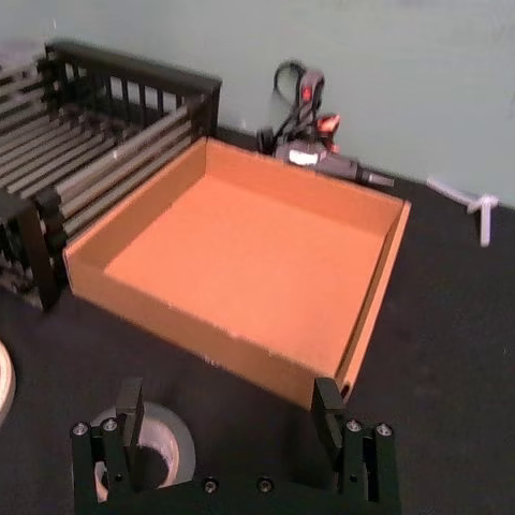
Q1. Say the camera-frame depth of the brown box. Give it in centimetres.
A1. roughly 35.0 centimetres

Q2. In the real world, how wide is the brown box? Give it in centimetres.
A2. roughly 20.2 centimetres

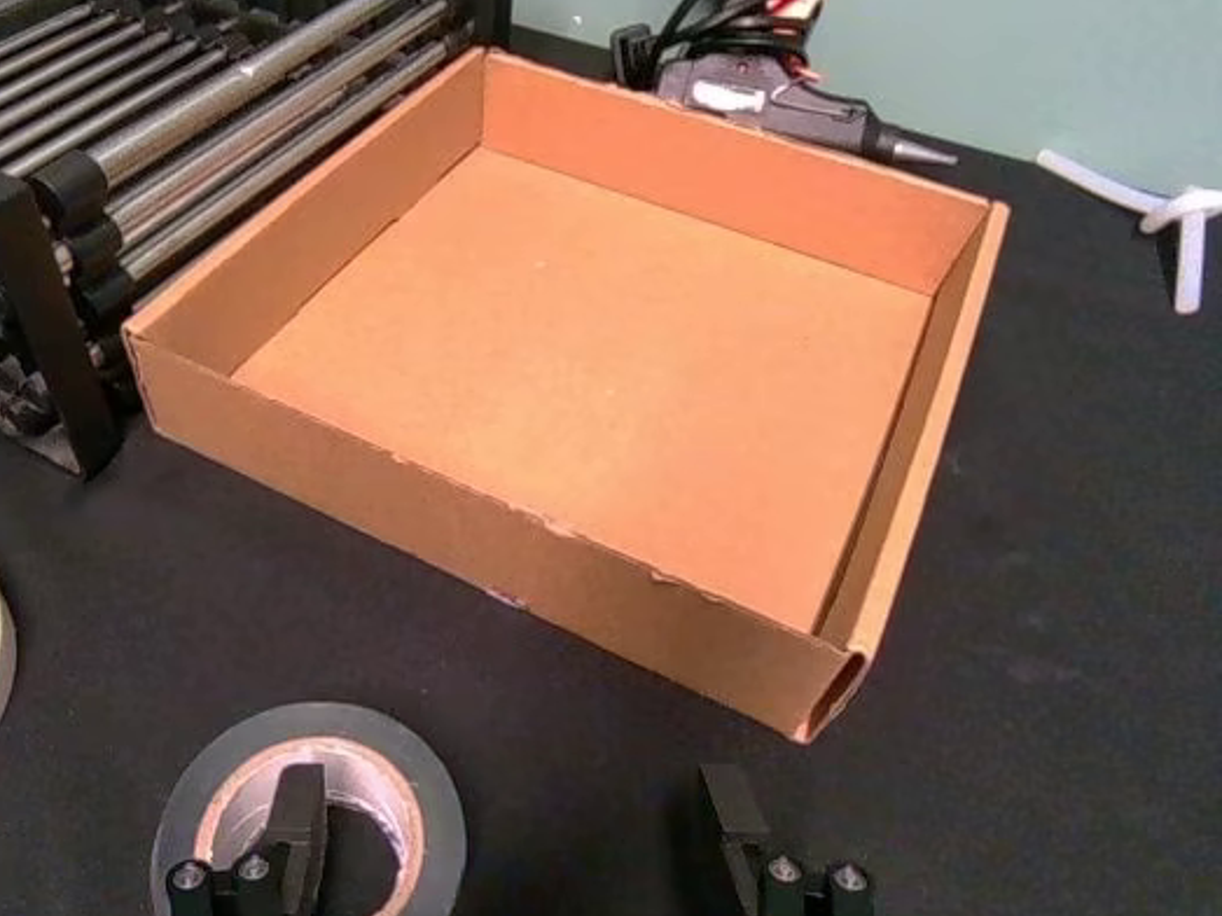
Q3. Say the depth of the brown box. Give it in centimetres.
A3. roughly 30.3 centimetres

